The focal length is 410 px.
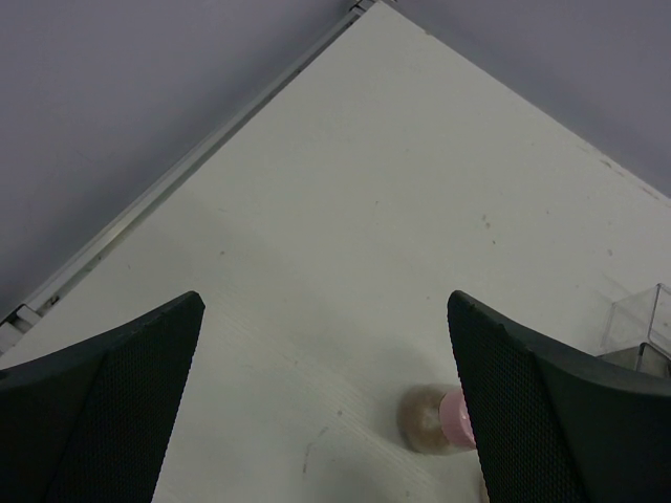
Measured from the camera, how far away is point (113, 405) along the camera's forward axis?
0.10m

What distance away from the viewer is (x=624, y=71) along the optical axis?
55.9 centimetres

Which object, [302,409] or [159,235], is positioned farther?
[159,235]

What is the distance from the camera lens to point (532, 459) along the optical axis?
0.09 meters

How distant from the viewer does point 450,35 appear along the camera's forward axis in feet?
2.14

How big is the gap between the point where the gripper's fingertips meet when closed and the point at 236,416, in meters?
0.25

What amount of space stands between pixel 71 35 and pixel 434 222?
37.9 centimetres

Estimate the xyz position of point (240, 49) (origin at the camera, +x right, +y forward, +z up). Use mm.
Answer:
(-116, 464, 235)

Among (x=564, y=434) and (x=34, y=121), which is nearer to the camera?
(x=564, y=434)

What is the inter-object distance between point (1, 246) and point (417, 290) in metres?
0.39

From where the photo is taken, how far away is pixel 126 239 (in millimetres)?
392

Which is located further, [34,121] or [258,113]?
[258,113]

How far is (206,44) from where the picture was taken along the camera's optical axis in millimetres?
406

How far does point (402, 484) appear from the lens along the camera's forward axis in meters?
0.36

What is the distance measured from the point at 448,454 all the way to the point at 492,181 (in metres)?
0.34

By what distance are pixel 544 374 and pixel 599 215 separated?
0.58 meters

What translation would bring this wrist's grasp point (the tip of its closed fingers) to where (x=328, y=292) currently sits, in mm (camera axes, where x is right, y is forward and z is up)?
(-6, 272, -15)

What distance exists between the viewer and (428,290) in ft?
1.47

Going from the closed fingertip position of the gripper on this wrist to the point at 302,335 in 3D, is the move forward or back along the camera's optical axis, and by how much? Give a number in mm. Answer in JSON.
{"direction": "forward", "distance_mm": 248}

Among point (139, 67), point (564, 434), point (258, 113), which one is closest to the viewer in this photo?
point (564, 434)

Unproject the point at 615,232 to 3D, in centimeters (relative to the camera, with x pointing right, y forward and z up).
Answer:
(37.3, 55.1, 3.1)

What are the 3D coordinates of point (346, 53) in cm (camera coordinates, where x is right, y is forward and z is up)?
(0.6, 56.3, 27.9)

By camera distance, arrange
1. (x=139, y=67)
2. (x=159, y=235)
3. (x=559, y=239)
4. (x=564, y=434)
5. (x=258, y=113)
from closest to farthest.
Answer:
(x=564, y=434)
(x=139, y=67)
(x=159, y=235)
(x=258, y=113)
(x=559, y=239)

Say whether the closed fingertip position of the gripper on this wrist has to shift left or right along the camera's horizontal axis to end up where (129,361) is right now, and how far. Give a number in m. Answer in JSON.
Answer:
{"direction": "left", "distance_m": 0.046}

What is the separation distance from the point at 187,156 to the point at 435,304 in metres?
0.32

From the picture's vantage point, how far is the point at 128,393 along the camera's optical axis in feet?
0.33

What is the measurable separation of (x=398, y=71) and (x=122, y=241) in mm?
423
